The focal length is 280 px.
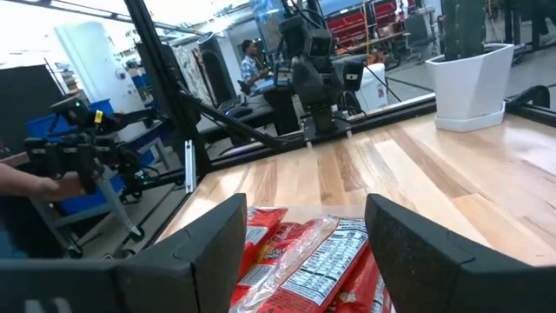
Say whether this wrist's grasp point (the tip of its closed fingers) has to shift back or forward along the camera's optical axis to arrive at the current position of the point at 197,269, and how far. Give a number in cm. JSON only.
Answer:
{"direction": "back", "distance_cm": 4.8}

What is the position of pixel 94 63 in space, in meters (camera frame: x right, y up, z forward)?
(-2.497, 1.281, 3.758)

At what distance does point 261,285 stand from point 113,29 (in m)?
4.923

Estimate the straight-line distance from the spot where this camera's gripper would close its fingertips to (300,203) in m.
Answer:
0.393

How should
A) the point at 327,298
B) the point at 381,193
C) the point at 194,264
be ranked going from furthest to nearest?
the point at 381,193 > the point at 327,298 > the point at 194,264

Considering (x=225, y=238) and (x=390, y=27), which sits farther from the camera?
(x=390, y=27)

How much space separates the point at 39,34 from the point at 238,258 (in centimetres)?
444.7

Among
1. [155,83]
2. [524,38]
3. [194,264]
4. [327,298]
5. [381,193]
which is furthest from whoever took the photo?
[524,38]

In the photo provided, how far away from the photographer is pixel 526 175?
1.246 ft

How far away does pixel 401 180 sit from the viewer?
1.524ft

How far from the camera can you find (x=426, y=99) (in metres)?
0.771

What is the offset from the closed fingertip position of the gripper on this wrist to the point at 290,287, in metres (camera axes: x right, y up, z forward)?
(-0.002, -0.079, 0.104)

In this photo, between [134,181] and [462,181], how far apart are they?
2.806 ft

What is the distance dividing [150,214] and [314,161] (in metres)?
2.969

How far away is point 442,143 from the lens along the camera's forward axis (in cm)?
54.1

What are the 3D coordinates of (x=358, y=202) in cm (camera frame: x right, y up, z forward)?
(12.5, -7.0, 44.6)

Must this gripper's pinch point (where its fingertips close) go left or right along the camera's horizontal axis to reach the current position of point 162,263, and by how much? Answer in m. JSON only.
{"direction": "left", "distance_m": 0.035}

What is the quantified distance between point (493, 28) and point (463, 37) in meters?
4.870

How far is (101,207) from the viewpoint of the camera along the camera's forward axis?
2.757m

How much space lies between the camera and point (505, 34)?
13.374ft

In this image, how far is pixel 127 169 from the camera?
866mm

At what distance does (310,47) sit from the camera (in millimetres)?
583

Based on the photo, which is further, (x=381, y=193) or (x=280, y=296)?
(x=381, y=193)

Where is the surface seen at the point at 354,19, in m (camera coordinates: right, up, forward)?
(1.282, 2.358, 4.770)

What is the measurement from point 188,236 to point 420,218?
6.5 cm

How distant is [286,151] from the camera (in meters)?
0.781

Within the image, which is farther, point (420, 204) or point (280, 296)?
point (420, 204)
